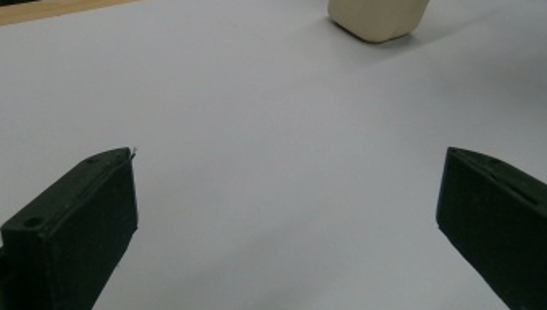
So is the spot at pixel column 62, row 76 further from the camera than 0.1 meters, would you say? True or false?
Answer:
True
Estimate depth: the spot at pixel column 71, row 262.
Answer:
About 0.063 meters
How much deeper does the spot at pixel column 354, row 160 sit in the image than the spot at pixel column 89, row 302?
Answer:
About 0.173 meters
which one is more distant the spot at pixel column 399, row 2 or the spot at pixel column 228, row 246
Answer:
The spot at pixel column 399, row 2
